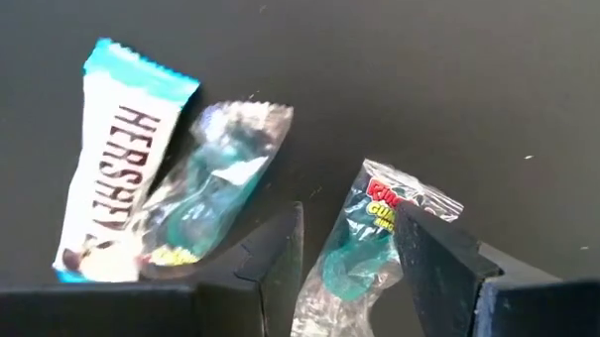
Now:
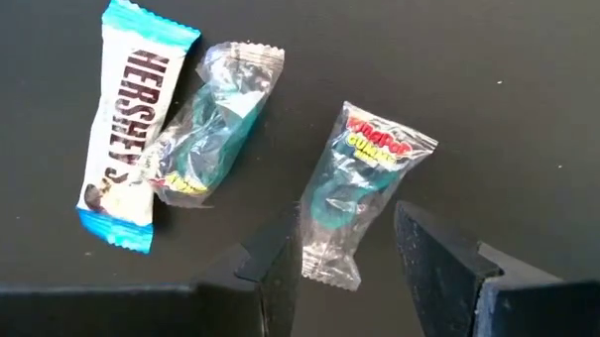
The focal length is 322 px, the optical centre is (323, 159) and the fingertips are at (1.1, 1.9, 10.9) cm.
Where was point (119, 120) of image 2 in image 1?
[103, 184]
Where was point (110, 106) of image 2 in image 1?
[93, 167]
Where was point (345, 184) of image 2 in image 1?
[363, 255]
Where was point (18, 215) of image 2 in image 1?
out of view
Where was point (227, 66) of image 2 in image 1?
[226, 130]
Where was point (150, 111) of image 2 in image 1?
[137, 174]
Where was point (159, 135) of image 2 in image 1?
[147, 199]
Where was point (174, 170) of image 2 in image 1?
[162, 243]
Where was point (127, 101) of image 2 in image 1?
[112, 164]
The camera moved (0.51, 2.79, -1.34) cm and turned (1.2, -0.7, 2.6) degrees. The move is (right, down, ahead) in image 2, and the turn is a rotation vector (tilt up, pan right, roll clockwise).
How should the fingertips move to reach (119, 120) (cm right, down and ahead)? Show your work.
Match in image 1: (103, 184)
Lens distortion: small
Without the rotation = (103, 184) rotated by (-1.2, 0.7, -2.6) degrees = (110, 200)
Disparity in y = 200 - 120 = 80 px
Pixels from centre = 200 - 159 = 41 px
Depth = (focal length × move down - pixels from centre × move ahead) / disparity = (322 × 2.79 - 41 × (-1.34)) / 80 = (898.38 - (-54.94)) / 80 = 953.32 / 80 = 11.9 cm
Right of the camera = (x - centre x) × depth / focal length = (119 - 323) × 11.9 / 322 = -7.5 cm
Down from the camera = (y - centre y) × depth / focal length = (120 - 159) × 11.9 / 322 = -1.4 cm
From the fingertips = (right, down, depth) - fingertips = (-7.5, -1.4, 11.9) - (1.1, 1.9, 10.9) = (-8.6, -3.3, 1.0) cm
Between the fingers? no
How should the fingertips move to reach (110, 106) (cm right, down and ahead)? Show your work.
Match in image 1: (93, 167)
Lens distortion: small
Without the rotation = (93, 167) rotated by (-1.2, 0.7, -2.6) degrees = (99, 184)
Disparity in y = 184 - 106 = 78 px
Pixels from centre = 184 - 159 = 25 px
Depth = (focal length × move down - pixels from centre × move ahead) / disparity = (322 × 2.79 - 25 × (-1.34)) / 78 = (898.38 - (-33.5)) / 78 = 931.88 / 78 = 11.9 cm
Right of the camera = (x - centre x) × depth / focal length = (110 - 323) × 11.9 / 322 = -7.9 cm
Down from the camera = (y - centre y) × depth / focal length = (106 - 159) × 11.9 / 322 = -2.0 cm
From the fingertips = (right, down, depth) - fingertips = (-7.9, -2.0, 11.9) - (1.1, 1.9, 10.9) = (-9.0, -3.9, 1.0) cm
Between the fingers? no
